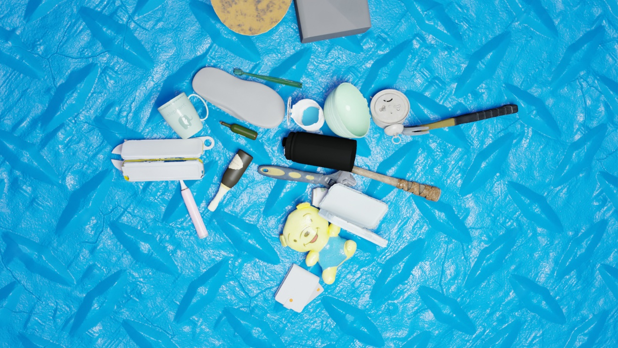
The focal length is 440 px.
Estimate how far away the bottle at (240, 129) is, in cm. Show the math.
Edge pixels: (219, 121), (257, 136)
Actual size parallel to the image plane ≈ 10.9 cm
Size in pixels = sqrt((257 - 219)^2 + (136 - 121)^2) = 41 px
Distance = focal length * actual size / size in pixels = 440 * 10.9 / 41 = 117.0 cm
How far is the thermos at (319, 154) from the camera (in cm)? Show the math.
Edge pixels: (282, 143), (355, 155)
Actual size parallel to the image plane ≈ 19.8 cm
Size in pixels = sqrt((355 - 282)^2 + (155 - 143)^2) = 74 px
Distance = focal length * actual size / size in pixels = 440 * 19.8 / 74 = 117.7 cm
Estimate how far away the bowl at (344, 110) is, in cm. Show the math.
Edge pixels: (347, 82), (347, 138)
Actual size parallel to the image plane ≈ 14.8 cm
Size in pixels = 138 - 82 = 56 px
Distance = focal length * actual size / size in pixels = 440 * 14.8 / 56 = 116.3 cm
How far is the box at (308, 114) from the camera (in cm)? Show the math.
Edge pixels: (286, 114), (323, 114)
Actual size parallel to the image plane ≈ 9.5 cm
Size in pixels = 323 - 286 = 37 px
Distance = focal length * actual size / size in pixels = 440 * 9.5 / 37 = 113.0 cm
